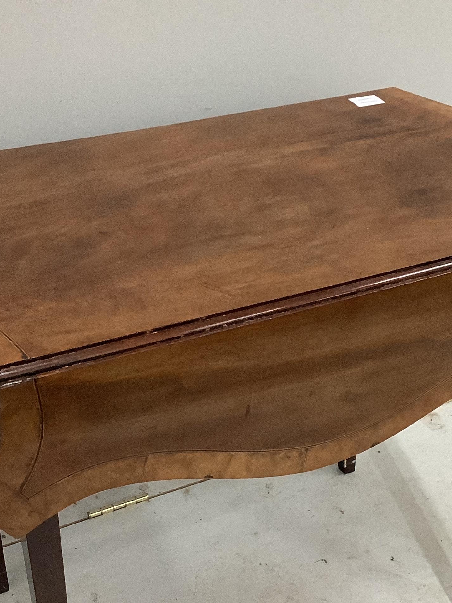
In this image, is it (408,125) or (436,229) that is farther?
(408,125)

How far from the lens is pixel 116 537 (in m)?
1.44

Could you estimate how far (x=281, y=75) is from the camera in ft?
4.40

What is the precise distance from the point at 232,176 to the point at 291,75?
44 cm

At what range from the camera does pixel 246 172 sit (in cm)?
100

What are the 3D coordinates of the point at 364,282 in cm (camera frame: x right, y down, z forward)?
(13, -2, 76)

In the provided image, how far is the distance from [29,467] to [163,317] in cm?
18

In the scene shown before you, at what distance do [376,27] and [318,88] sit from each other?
14 cm

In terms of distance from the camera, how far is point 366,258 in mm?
796

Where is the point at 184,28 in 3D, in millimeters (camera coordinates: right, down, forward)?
(-63, -415, 1237)

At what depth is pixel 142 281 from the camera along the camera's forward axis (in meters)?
0.76

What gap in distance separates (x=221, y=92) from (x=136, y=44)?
16 centimetres

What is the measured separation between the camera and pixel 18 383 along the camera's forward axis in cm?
65

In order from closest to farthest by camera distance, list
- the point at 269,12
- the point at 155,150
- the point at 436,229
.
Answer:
the point at 436,229
the point at 155,150
the point at 269,12

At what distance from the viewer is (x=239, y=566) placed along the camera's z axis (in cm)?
137

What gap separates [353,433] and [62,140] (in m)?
0.66

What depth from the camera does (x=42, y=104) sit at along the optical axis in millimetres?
1201

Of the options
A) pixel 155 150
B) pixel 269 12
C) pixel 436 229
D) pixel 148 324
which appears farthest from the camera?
pixel 269 12

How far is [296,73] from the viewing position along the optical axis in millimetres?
1351

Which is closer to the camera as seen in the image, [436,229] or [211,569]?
[436,229]

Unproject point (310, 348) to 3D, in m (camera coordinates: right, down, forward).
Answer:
(0.08, 0.05, 0.77)

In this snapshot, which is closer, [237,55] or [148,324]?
[148,324]

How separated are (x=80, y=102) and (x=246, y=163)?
1.11 feet
